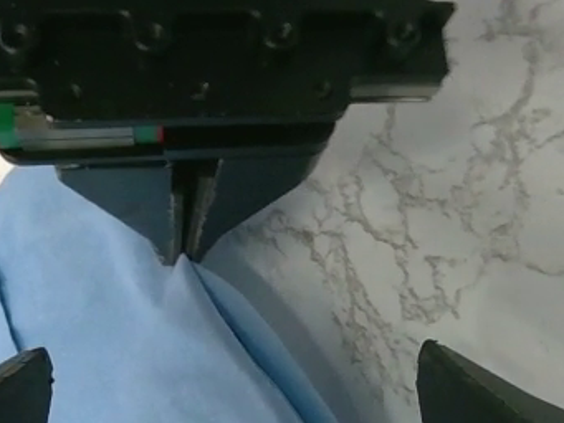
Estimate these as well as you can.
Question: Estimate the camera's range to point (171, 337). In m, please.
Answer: 0.200 metres.

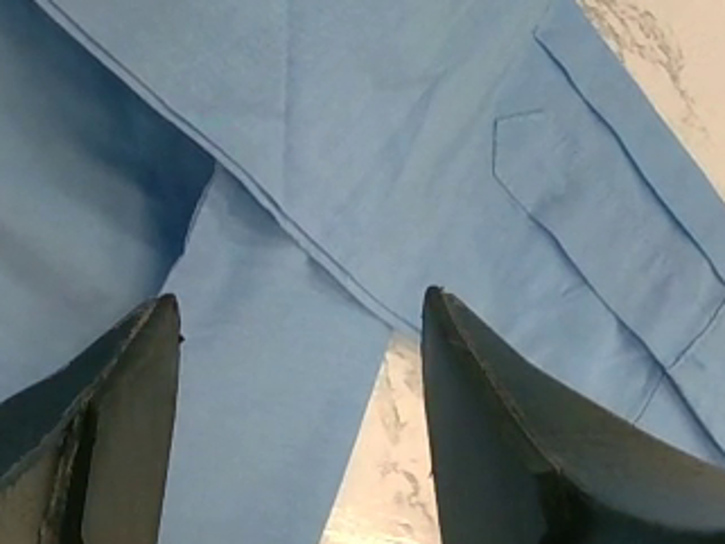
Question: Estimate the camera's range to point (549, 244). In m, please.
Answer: 0.305 metres.

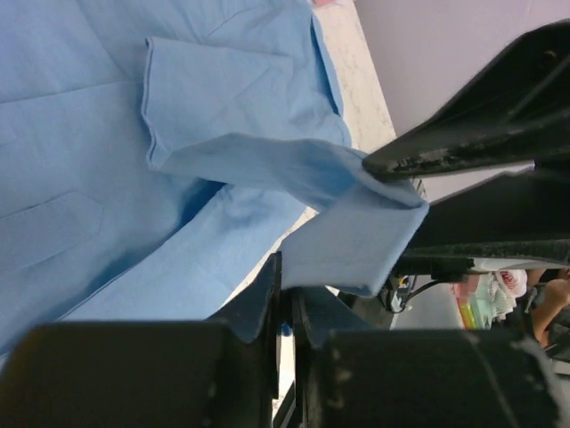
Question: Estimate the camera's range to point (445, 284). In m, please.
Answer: 0.909 metres.

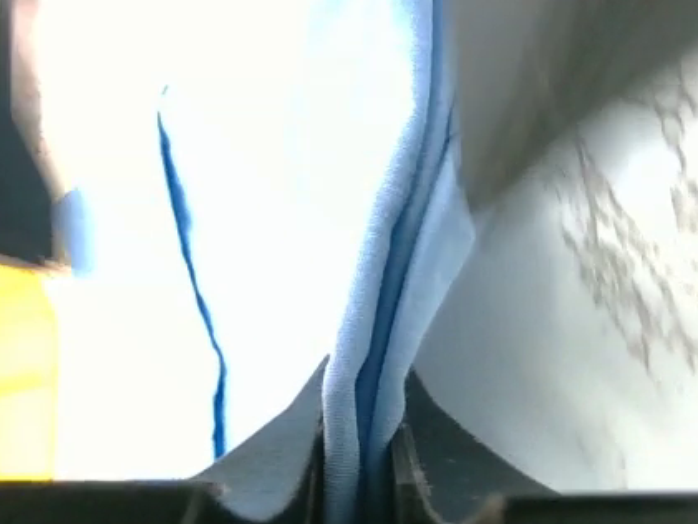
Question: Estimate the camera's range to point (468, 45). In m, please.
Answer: 0.142 metres.

